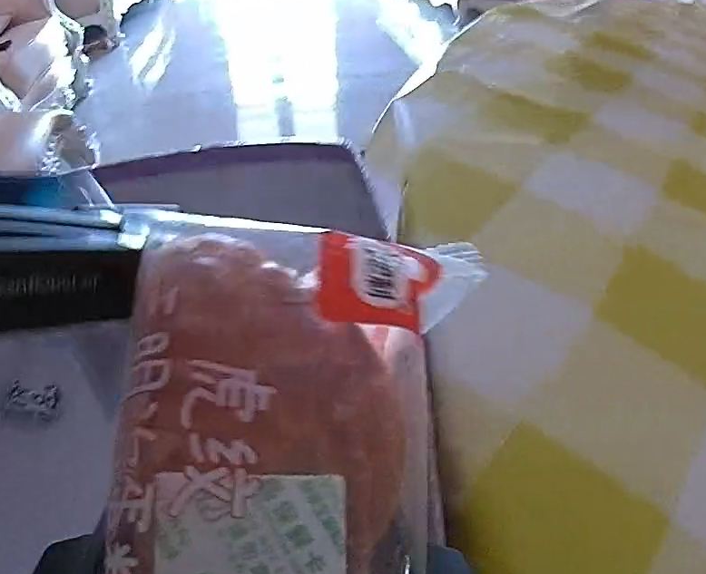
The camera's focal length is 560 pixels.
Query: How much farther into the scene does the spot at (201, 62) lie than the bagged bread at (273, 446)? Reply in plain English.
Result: About 254.9 centimeters further away.
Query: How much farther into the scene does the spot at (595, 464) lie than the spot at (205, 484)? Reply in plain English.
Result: About 7.0 centimeters further away.
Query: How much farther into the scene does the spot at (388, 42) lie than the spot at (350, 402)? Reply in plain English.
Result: About 265.6 centimeters further away.
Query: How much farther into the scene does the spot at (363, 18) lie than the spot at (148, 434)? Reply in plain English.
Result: About 298.7 centimeters further away.
